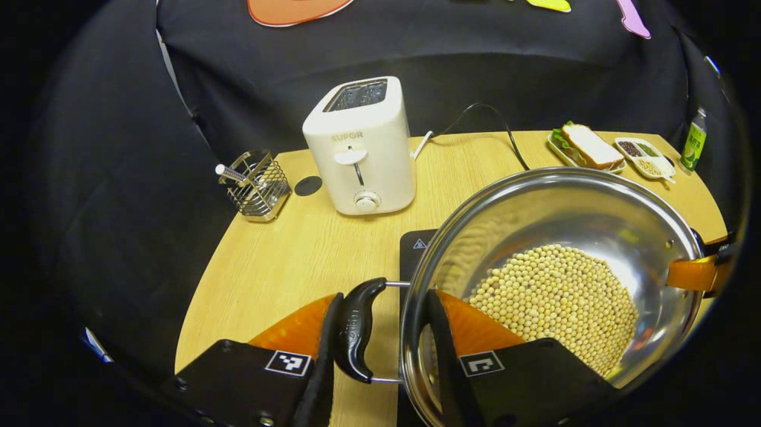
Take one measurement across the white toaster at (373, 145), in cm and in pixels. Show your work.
Real size ≈ 10.4 cm
Edge pixels: (314, 156), (408, 140)
Apparent size = √((408 − 314)² + (156 − 140)²) = 95 px
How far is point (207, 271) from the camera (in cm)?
26.2
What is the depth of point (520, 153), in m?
0.388
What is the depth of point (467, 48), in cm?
40.2
